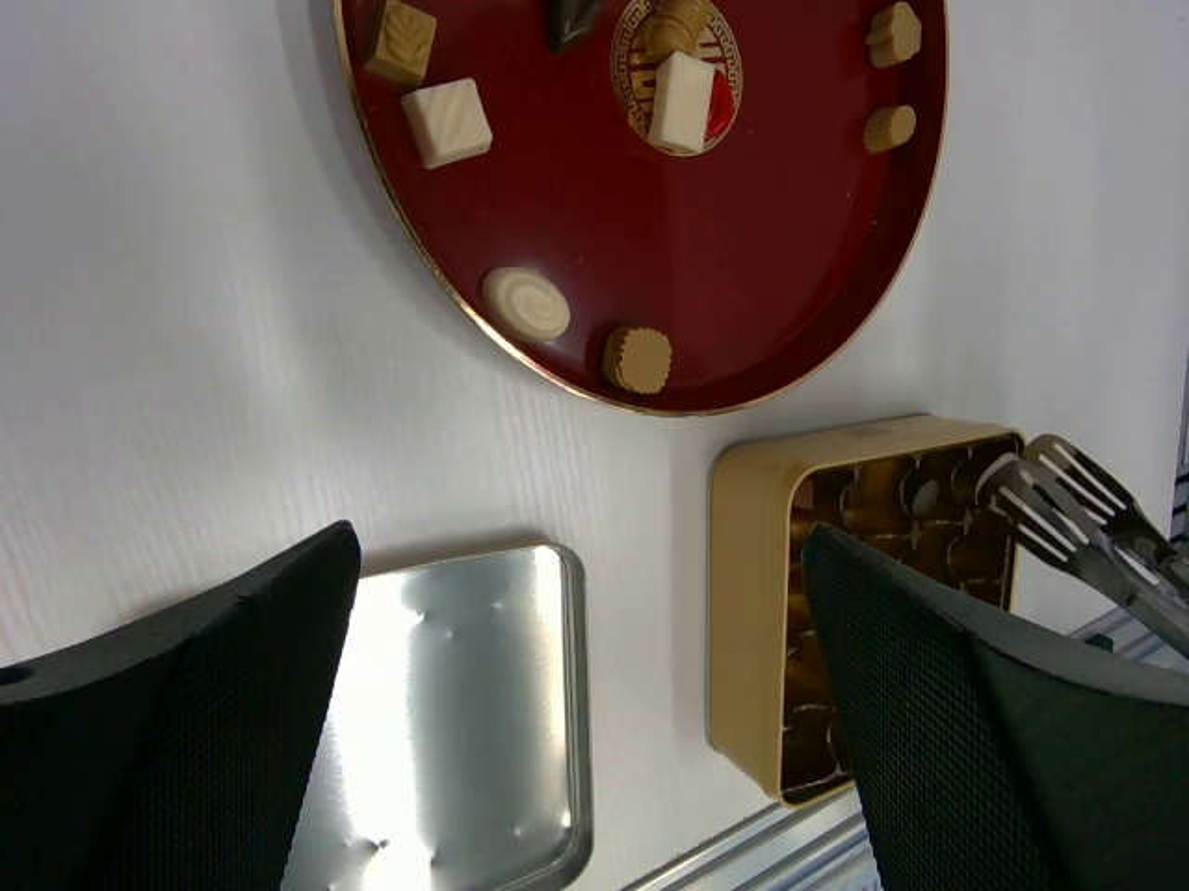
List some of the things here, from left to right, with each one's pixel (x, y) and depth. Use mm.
1. light brown chocolate: [405, 34]; 251 mm
2. white chocolate: [448, 123]; 263 mm
3. silver metal tray: [452, 754]; 327 mm
4. white chocolate: [524, 303]; 292 mm
5. light brown chocolate: [636, 361]; 314 mm
6. white chocolate: [684, 86]; 306 mm
7. red candy: [723, 106]; 330 mm
8. red round tray: [760, 255]; 360 mm
9. light brown chocolate: [888, 129]; 365 mm
10. light brown chocolate: [894, 36]; 354 mm
11. beige plastic box: [903, 487]; 384 mm
12. metal serving tongs: [1050, 522]; 368 mm
13. metal serving tongs: [1106, 500]; 364 mm

